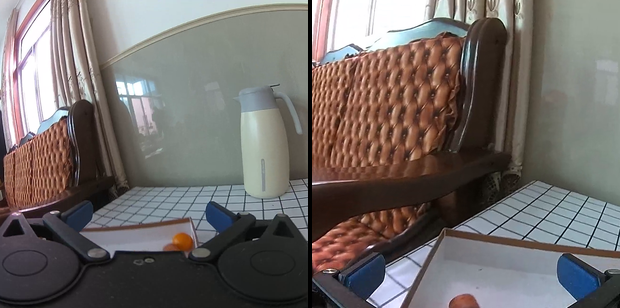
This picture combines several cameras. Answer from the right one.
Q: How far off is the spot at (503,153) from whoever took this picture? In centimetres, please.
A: 63 centimetres
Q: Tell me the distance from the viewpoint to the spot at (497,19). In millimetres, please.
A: 579 millimetres
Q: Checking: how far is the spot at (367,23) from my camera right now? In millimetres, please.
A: 1186 millimetres
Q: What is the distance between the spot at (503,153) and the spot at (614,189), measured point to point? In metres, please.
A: 0.29 metres
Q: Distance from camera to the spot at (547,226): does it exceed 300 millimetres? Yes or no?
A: yes
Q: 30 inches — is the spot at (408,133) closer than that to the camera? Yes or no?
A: yes
